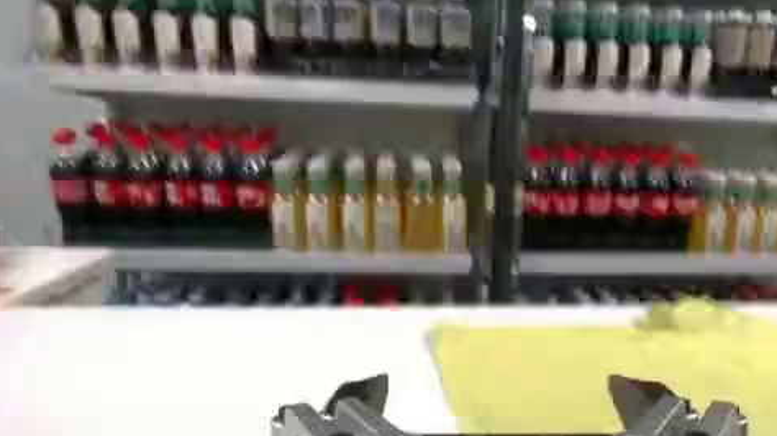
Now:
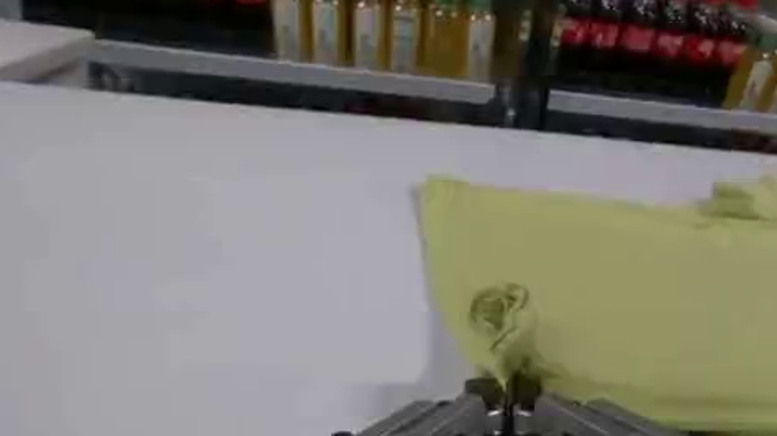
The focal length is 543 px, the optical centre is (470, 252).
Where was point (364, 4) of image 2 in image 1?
[351, 199]
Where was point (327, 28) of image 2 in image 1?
[318, 223]
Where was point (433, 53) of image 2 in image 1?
[413, 234]
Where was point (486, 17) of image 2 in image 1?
[457, 199]
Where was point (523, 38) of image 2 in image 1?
[489, 215]
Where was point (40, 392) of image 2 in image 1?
out of view
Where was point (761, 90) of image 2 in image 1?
[722, 237]
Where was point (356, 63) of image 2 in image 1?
[346, 249]
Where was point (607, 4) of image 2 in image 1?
[564, 176]
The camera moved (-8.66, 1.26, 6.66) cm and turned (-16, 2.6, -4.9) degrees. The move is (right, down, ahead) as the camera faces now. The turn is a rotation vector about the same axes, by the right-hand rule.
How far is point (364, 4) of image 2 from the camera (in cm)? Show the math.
In image 1: (351, 199)
Lens distortion: small
With the camera's turn undone = (351, 199) rotated by (16, -2.6, 4.9) degrees = (327, 23)
Parallax in x = 327 - 364 = -37 px
Pixels from centre = 327 - 470 = -143 px
Depth = (focal length * move right - pixels from centre * move ahead) / parallax = (543 * (-8.66) - (-143) * 6.66) / (-37) = (-4702.38 - (-952.38)) / (-37) = -3750 / (-37) = 101.4 cm
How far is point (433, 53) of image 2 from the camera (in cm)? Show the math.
In image 1: (413, 234)
Lens distortion: small
With the camera's turn undone = (413, 234) rotated by (16, -2.6, 4.9) degrees = (393, 70)
Parallax in x = 393 - 433 = -40 px
Pixels from centre = 393 - 470 = -77 px
Depth = (focal length * move right - pixels from centre * move ahead) / parallax = (543 * (-8.66) - (-77) * 6.66) / (-40) = (-4702.38 - (-512.82)) / (-40) = -4189.56 / (-40) = 104.7 cm
